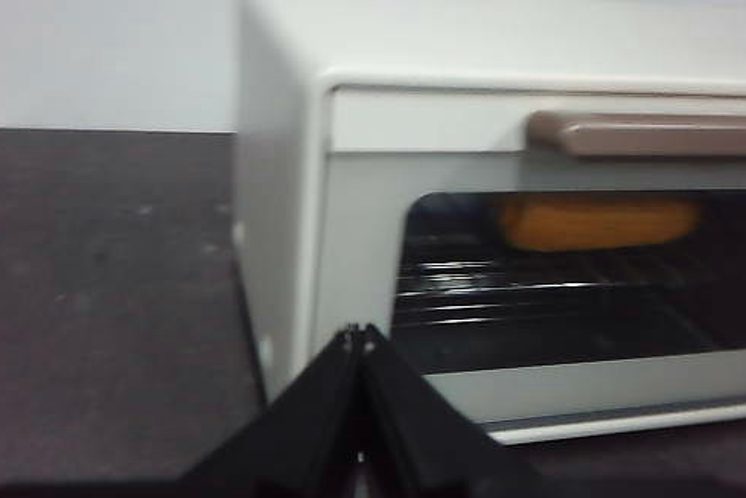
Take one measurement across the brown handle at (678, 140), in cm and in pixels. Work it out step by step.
Physical size ≈ 1.6 cm
Edges: (678, 157), (679, 115)
Apparent size = √((679 - 678)² + (157 - 115)²) = 42 px
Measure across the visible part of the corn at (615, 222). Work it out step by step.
Physical size ≈ 11.3 cm
Edges: (498, 225), (698, 220)
Apparent size = √((698 - 498)² + (225 - 220)²) = 200 px
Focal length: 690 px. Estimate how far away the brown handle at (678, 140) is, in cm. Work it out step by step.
Depth = focal length · physical size / apparent size = 690 · 1.6 / 42 = 26.3 cm
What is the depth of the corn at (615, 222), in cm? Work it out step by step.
Depth = focal length · physical size / apparent size = 690 · 11.3 / 200 = 39.0 cm
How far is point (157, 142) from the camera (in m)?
0.718
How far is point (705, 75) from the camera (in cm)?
27.1
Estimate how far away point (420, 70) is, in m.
0.237
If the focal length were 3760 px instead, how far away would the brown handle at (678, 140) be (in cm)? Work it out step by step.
Depth = focal length · physical size / apparent size = 3760 · 1.6 / 42 = 143.2 cm
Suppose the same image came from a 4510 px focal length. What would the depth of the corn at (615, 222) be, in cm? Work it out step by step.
Depth = focal length · physical size / apparent size = 4510 · 11.3 / 200 = 254.8 cm
